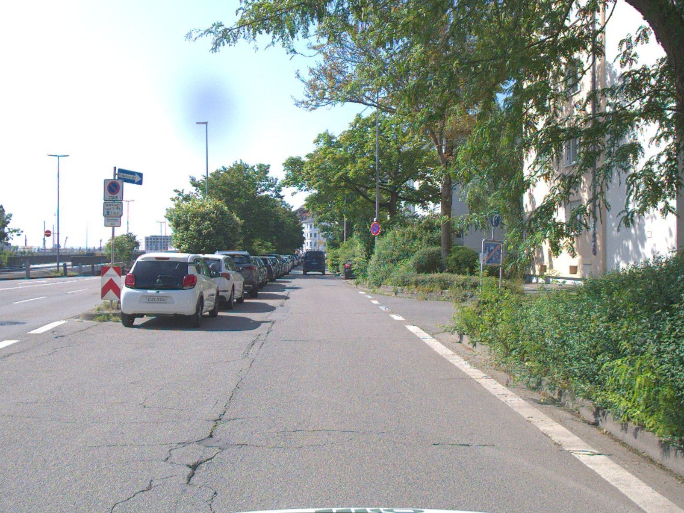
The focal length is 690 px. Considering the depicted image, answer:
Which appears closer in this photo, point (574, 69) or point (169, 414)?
point (169, 414)

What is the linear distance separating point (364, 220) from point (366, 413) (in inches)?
1115

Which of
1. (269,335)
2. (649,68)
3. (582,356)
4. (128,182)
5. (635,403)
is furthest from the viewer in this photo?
(128,182)

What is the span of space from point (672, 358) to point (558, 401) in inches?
83.9

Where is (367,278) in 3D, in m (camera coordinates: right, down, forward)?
(1.20, 0.95, 31.83)

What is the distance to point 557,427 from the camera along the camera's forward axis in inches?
245

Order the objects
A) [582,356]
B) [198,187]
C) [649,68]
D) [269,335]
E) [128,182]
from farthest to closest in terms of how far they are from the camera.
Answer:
1. [198,187]
2. [128,182]
3. [269,335]
4. [649,68]
5. [582,356]

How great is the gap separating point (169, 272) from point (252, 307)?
611 centimetres

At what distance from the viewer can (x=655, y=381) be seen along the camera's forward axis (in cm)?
505

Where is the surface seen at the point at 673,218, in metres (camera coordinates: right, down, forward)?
(10.23, -1.12, 21.47)

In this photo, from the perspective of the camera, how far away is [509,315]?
9960mm

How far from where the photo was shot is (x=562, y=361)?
7521 mm

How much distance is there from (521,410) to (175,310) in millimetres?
8875

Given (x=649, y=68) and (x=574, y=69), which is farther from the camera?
(x=649, y=68)

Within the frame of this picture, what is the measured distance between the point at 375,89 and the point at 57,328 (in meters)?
7.96

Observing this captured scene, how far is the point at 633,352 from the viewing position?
20.0ft

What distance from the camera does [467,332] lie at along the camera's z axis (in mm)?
12227

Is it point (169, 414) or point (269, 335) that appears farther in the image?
point (269, 335)

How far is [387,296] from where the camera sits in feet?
86.0

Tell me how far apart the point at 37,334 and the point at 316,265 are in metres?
44.3

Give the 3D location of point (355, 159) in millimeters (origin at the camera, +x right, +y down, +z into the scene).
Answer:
(779, -5160, 38461)

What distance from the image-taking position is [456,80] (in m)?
11.4

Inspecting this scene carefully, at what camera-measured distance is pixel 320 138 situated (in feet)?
133
